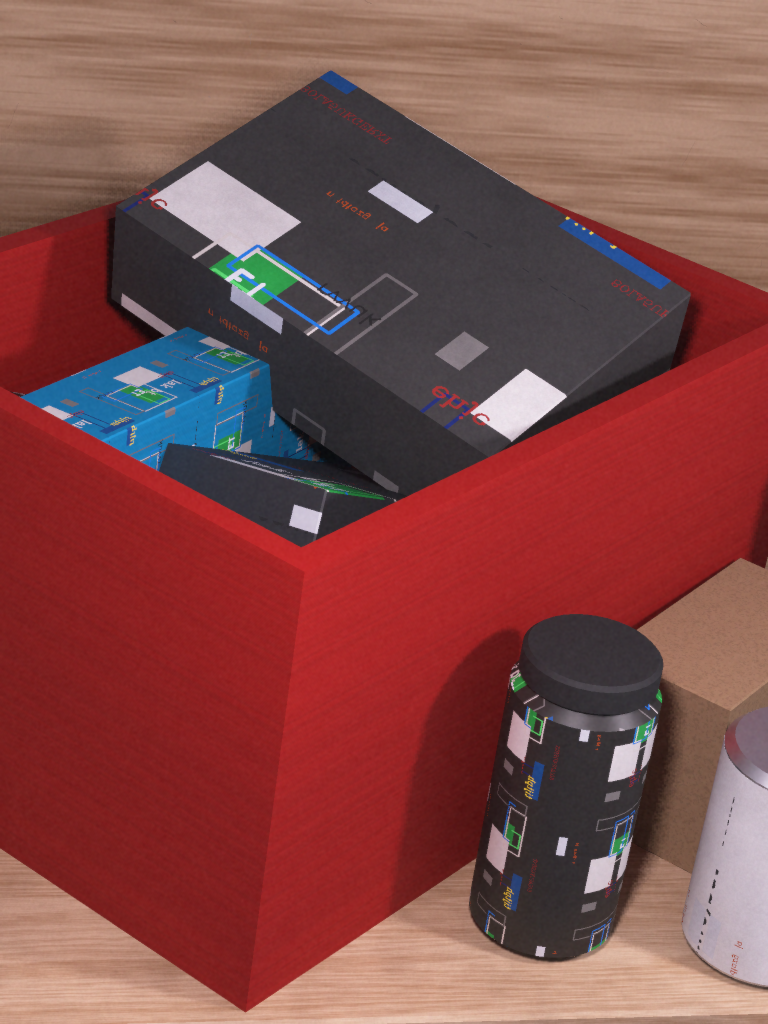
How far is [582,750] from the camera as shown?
3.498 ft

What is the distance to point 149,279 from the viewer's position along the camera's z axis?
1.204m

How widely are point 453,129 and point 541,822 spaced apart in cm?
66.2

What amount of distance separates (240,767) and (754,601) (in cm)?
33.3

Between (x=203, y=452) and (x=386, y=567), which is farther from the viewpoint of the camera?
(x=203, y=452)

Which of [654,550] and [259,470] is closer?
[259,470]

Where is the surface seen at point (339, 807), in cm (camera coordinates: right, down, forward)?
(-1.9, 12.5, 106.2)

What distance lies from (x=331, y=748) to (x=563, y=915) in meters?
0.149

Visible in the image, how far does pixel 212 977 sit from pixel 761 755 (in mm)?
257

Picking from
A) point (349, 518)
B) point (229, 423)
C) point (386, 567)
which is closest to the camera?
point (386, 567)

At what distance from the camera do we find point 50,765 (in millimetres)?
1104

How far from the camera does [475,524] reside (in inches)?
41.57

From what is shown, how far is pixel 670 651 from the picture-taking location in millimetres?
1191

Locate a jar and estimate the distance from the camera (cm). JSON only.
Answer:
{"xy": [566, 785], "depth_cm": 107.6}

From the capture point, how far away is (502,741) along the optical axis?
1.096m

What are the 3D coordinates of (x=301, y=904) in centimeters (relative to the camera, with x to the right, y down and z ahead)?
(-3.5, 16.8, 107.0)

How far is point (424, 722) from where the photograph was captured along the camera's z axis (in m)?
1.092

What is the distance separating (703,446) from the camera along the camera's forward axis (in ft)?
3.942
